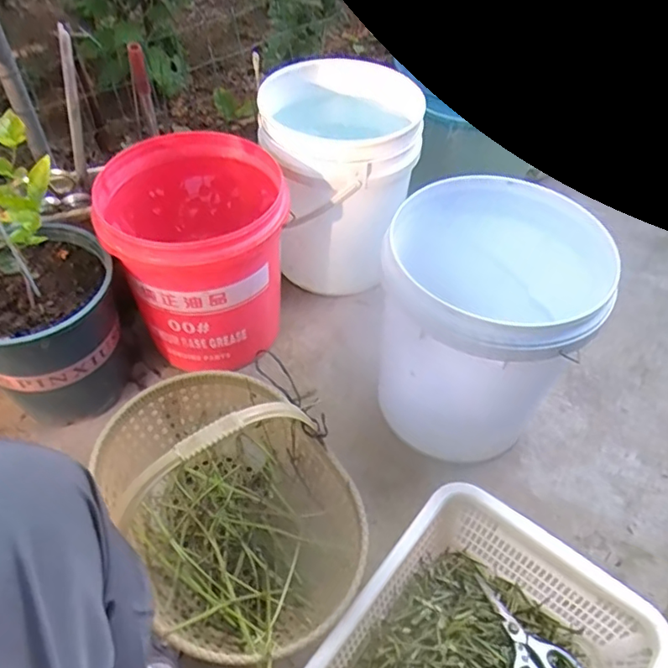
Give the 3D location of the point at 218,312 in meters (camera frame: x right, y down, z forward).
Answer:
(-0.187, -0.035, 0.924)

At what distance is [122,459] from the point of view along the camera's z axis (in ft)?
2.741

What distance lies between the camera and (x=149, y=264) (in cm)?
83.3

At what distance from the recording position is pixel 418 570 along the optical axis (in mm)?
795

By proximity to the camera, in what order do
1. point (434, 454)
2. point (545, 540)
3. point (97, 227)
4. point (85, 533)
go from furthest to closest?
point (434, 454) > point (97, 227) > point (545, 540) > point (85, 533)

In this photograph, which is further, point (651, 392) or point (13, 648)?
point (651, 392)

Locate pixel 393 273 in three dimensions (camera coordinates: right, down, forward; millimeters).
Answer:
(77, -78, 744)

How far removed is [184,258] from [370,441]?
439 mm

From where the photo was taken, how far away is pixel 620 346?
113.7cm

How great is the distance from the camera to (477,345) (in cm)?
68.6

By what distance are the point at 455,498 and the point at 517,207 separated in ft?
1.466

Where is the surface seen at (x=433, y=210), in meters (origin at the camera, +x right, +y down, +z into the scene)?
(0.153, -0.190, 0.876)

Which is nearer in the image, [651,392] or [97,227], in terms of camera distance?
[97,227]

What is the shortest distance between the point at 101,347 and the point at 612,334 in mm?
964

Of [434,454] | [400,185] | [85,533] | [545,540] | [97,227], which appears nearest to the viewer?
[85,533]

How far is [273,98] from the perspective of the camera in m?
1.064

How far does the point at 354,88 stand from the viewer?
111.9 centimetres

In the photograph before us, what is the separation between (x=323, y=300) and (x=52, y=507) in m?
0.839

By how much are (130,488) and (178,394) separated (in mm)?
272

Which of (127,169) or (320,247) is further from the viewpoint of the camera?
(320,247)

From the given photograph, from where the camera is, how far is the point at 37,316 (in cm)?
83.5

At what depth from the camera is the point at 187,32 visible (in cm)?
168.0

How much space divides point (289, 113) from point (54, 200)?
0.458 m
